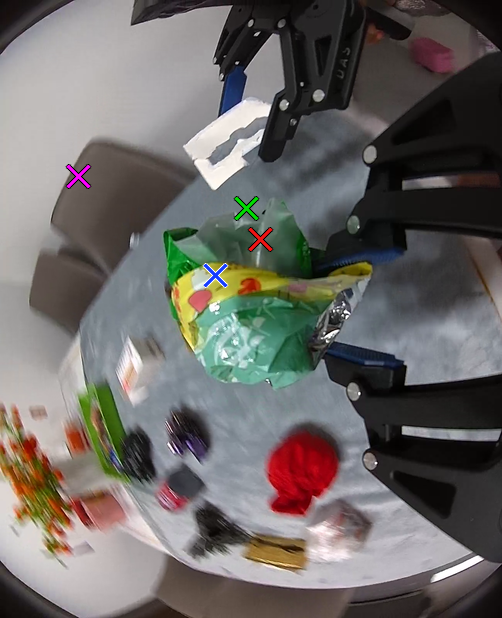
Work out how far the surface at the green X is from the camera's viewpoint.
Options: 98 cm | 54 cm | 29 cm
29 cm
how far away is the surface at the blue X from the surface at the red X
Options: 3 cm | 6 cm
3 cm
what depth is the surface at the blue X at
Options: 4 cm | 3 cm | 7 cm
7 cm
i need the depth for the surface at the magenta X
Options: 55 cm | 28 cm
55 cm
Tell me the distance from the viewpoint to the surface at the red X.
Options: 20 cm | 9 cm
9 cm
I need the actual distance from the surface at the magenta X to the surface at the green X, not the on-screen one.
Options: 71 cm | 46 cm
71 cm
